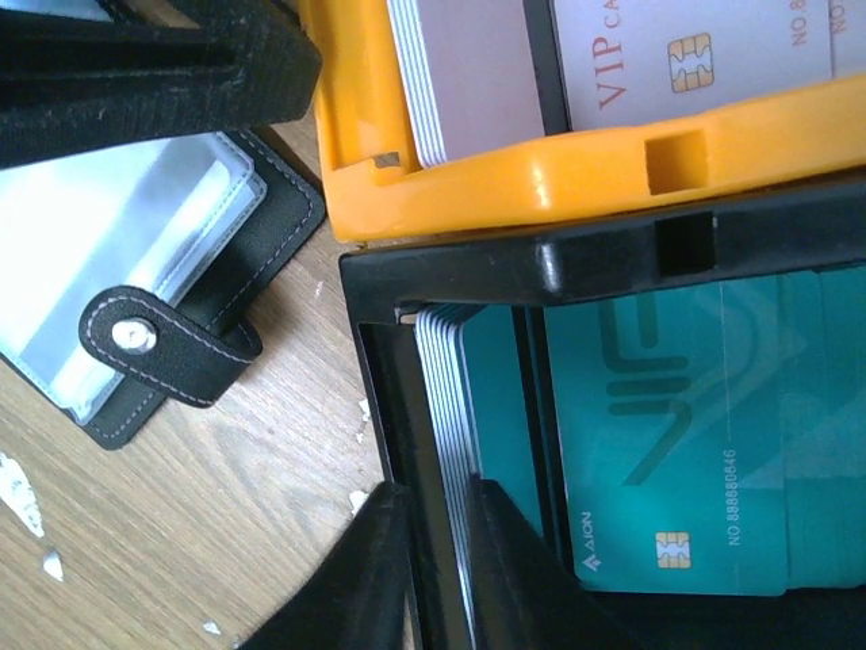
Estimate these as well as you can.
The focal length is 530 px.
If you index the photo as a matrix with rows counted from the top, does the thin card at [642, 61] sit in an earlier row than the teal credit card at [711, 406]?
Yes
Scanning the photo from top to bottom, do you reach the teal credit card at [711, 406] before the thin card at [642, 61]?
No
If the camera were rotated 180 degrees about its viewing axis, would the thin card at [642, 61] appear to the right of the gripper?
No
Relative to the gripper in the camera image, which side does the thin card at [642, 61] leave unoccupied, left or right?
Left
